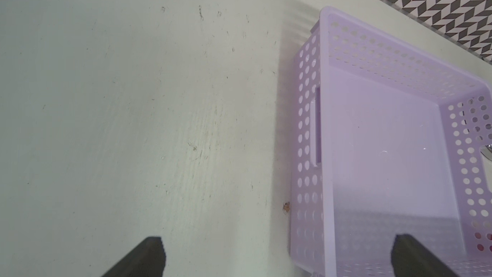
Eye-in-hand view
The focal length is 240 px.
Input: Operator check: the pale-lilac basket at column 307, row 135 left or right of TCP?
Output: Going by the photo, right.
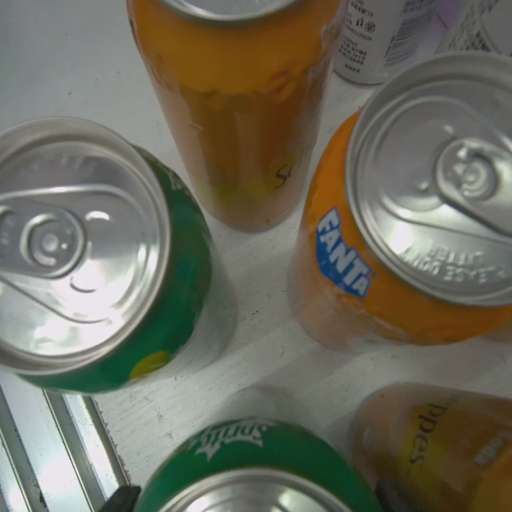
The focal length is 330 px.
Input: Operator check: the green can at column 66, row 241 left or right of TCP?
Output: Going by the photo, left.
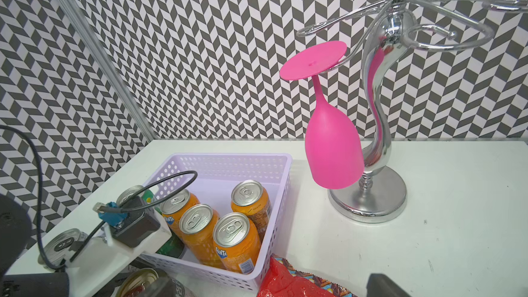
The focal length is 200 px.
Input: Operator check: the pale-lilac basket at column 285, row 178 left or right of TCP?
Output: Going by the photo, right.
